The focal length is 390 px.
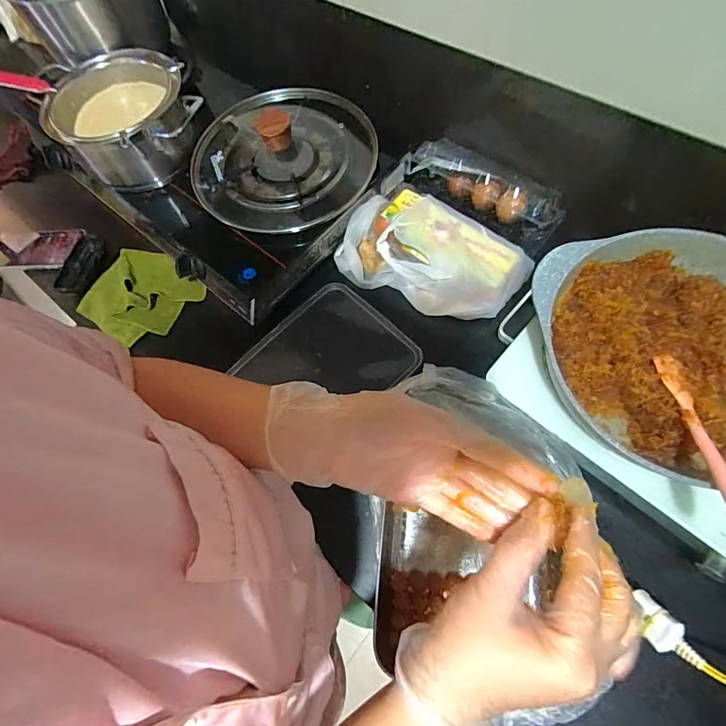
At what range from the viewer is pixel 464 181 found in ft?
1.928

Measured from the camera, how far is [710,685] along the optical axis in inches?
15.27

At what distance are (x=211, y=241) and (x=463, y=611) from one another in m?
0.697

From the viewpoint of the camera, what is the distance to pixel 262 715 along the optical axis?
0.187 meters

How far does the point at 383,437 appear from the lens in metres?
0.247

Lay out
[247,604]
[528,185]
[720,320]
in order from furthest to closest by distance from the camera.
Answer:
[528,185] > [720,320] > [247,604]

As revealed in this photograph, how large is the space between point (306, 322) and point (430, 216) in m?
0.295

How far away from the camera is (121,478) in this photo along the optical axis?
0.596ft

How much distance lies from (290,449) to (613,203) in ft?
1.828

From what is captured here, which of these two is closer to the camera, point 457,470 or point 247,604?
point 247,604

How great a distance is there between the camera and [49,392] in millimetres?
178

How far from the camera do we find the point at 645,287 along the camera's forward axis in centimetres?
45.3

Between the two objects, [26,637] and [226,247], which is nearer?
[26,637]

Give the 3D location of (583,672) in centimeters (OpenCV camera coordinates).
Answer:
(10.6, 14.8, 18.8)

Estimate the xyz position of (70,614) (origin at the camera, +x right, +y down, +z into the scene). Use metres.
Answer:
(-0.108, 0.093, 0.146)

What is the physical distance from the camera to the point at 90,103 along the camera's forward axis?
618mm

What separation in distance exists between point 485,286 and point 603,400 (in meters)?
0.203

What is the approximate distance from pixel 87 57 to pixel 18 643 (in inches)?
32.90

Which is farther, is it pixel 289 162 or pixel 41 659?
pixel 289 162

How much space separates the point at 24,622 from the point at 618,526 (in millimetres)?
528

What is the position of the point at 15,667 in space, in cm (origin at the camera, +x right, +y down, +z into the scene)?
(-11.1, 9.7, 12.6)

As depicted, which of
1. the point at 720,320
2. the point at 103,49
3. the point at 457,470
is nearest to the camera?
the point at 457,470

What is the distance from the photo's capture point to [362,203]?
612mm
